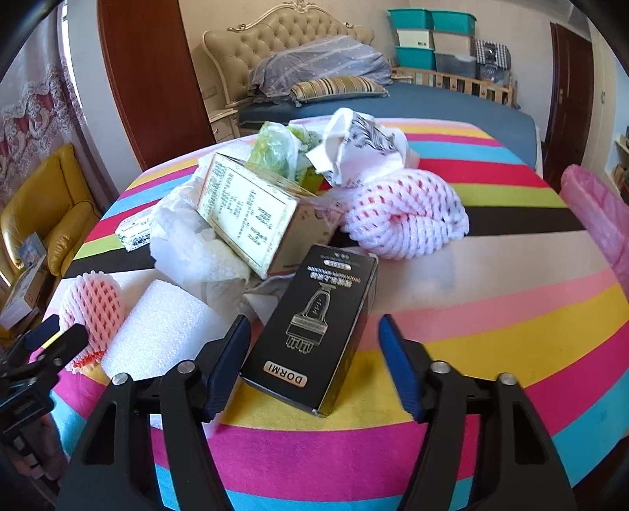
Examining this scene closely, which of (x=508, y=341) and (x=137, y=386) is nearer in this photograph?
(x=137, y=386)

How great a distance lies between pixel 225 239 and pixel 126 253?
0.661ft

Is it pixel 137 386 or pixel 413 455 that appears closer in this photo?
pixel 137 386

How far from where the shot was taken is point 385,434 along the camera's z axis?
0.316ft

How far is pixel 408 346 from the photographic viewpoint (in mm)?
88

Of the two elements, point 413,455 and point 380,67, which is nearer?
point 413,455

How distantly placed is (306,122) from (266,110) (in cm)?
137.1

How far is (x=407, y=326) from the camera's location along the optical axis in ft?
0.449

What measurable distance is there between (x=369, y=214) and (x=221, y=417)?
155mm

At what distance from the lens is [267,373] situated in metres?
0.095

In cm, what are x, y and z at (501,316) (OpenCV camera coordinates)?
(12.6, 3.9, 12.6)

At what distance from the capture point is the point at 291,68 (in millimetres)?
1326

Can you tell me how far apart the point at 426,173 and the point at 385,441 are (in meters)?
0.170

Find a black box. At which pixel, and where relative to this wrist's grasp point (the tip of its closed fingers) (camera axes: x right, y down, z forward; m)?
[315, 330], offset (-0.002, -0.004, -0.022)

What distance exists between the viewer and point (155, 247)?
0.159 metres

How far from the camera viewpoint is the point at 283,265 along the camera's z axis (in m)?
0.144

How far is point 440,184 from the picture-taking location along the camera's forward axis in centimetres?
15.2

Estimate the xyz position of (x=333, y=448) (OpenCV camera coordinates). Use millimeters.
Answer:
(9, 96, 95)
